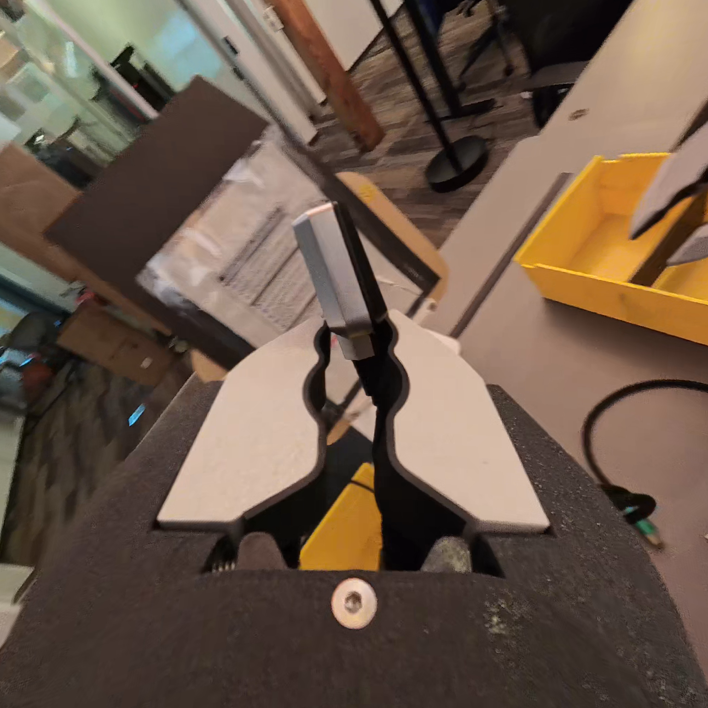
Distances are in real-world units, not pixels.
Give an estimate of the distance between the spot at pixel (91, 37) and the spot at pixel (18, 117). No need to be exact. 180 centimetres
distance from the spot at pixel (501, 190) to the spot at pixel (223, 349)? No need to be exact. 68 centimetres
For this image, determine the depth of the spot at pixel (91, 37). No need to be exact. 365 centimetres
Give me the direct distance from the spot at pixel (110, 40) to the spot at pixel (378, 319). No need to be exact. 540 centimetres
